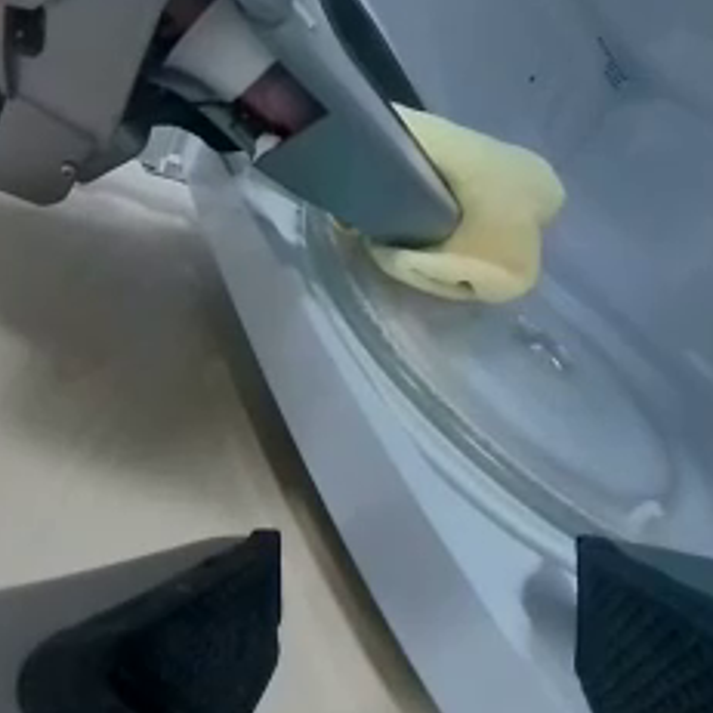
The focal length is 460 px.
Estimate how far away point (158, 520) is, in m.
0.107
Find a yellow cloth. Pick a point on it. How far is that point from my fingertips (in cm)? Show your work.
Where the fingertips would meet: at (386, 528), depth ≈ 10.7 cm
Yellow cloth: at (507, 189), depth ≈ 16.1 cm
Forward = object depth − fingertip depth = 16.1 − 10.7 = 5.4 cm
Right of the fingertips ≈ 4.0 cm
Down from the fingertips ≈ -9.6 cm
Distance = √(forward² + right² + down²) = √(5.4² + 4.0² + (-9.6)²) = 11.7 cm
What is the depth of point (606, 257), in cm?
34.0
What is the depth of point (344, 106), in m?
0.104
